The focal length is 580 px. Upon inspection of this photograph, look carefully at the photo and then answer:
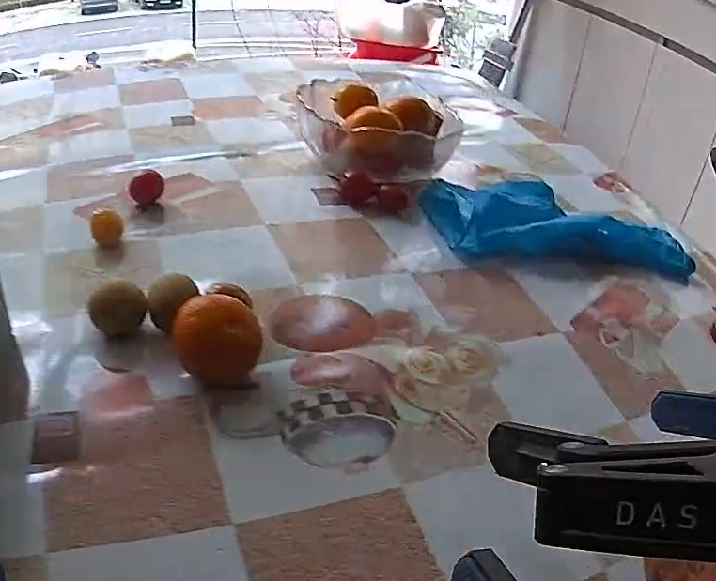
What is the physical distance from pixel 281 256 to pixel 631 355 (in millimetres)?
210

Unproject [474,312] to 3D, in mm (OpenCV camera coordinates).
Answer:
(64, 10, 311)

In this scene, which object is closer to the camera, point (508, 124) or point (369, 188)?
point (369, 188)

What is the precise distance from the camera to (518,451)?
17.9 centimetres

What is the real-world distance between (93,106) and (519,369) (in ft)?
1.460

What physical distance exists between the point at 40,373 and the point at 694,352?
14.70 inches

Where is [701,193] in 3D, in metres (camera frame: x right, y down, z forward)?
(1.003, -0.315, 1.456)

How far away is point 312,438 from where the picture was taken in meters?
0.223

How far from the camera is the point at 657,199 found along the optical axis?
1.600m

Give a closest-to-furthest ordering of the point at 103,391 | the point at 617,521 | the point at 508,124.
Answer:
the point at 617,521 → the point at 103,391 → the point at 508,124

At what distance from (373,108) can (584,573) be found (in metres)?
0.312

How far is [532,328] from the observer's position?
0.310 meters

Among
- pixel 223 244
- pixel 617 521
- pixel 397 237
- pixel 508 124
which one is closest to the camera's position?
pixel 617 521

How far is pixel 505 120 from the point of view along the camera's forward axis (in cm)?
60.1

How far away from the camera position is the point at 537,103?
1975 millimetres

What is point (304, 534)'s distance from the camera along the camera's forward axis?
18.8cm

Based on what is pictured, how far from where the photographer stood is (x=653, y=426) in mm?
267

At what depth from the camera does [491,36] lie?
200.3 centimetres

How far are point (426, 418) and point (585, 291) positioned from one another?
0.562 feet

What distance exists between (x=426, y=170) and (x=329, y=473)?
0.854 ft

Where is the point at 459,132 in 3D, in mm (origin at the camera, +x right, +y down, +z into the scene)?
(76, -113, 403)

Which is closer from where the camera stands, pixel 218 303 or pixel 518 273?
pixel 218 303

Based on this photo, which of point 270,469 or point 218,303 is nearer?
point 270,469
